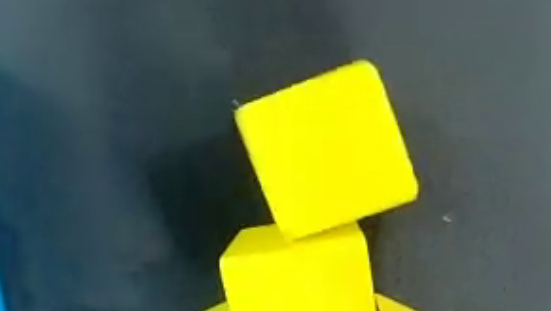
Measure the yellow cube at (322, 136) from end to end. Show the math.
True size: about 2.9 cm
Edges: (302, 83), (353, 220)
Apparent size = sqrt((353 - 302)^2 + (220 - 83)^2) = 146 px
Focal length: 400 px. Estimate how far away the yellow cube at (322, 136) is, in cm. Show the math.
Depth = focal length * true size / apparent size = 400 * 2.9 / 146 = 7.9 cm
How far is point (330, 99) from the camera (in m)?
0.075
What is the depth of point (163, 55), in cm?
10.9
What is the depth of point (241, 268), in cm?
8.1
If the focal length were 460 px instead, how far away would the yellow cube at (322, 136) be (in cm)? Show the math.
Depth = focal length * true size / apparent size = 460 * 2.9 / 146 = 9.1 cm
